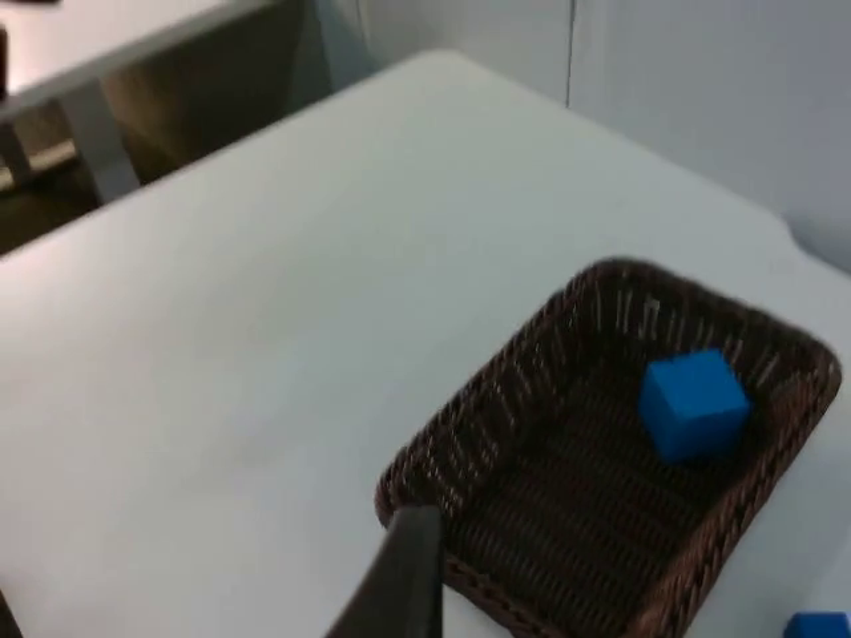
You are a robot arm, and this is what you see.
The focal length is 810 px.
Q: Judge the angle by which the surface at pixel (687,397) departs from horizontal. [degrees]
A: 2°
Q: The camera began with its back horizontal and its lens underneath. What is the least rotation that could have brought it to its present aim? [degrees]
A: 45°
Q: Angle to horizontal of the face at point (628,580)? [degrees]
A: 1°
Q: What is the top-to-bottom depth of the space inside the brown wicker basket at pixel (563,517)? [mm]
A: 59 mm
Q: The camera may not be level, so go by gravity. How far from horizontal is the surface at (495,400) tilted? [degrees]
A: 72°
